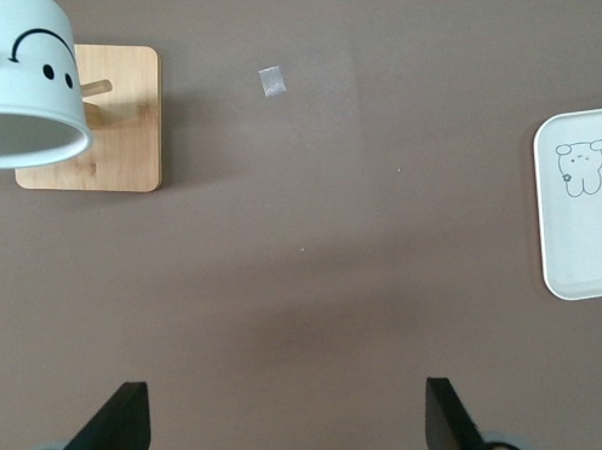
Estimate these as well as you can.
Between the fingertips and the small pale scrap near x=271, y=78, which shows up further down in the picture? the fingertips
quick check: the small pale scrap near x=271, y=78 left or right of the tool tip left
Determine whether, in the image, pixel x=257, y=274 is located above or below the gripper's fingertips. above
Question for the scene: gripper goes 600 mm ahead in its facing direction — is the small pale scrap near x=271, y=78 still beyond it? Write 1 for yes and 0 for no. 0
